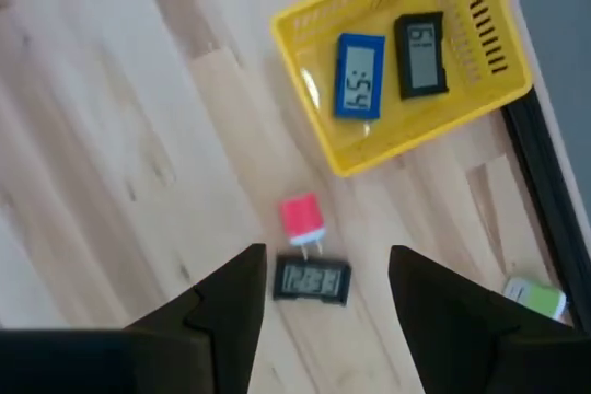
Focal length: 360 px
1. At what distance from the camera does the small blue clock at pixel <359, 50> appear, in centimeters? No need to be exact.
The depth is 27 centimeters.
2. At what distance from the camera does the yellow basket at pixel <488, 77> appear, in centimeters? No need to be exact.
The depth is 27 centimeters.
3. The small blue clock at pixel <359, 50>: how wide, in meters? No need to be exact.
0.03 meters wide.
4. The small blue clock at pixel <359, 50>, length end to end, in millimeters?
Maybe 61 millimeters.
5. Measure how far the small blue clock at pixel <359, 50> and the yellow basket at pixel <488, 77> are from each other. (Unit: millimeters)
I'd say 100 millimeters.
